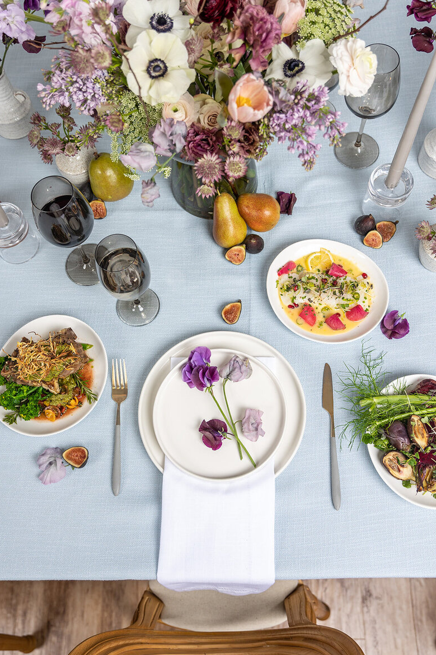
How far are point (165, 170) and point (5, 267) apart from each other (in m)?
0.60

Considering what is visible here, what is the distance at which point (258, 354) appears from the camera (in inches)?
46.9

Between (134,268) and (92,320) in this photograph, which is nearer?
(134,268)

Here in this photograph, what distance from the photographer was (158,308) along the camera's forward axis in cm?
126

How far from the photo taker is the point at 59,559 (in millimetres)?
1068

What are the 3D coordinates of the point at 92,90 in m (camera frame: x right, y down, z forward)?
(-0.23, -0.43, 0.88)

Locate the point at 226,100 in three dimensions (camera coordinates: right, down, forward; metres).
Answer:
(0.02, -0.42, 0.90)

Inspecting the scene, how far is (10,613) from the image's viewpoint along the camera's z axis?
1.94 metres

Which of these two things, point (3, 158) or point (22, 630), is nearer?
point (3, 158)

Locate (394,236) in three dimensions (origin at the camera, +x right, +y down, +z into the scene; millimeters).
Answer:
(466, -241, 1300)

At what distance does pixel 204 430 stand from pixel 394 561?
49 centimetres

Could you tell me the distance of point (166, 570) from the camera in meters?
1.04

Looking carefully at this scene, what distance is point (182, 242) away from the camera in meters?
1.32

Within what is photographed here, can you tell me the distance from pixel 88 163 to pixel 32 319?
43 centimetres

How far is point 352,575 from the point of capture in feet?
3.44

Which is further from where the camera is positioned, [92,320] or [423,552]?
[92,320]

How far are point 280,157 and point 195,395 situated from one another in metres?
0.71

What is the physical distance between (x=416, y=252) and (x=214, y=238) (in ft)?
1.73

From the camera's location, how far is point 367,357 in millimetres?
1197

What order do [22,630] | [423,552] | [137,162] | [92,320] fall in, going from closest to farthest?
[137,162] → [423,552] → [92,320] → [22,630]

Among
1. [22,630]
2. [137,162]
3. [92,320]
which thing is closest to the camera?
[137,162]

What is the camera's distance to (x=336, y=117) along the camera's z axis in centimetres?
89

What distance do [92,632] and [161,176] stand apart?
171cm
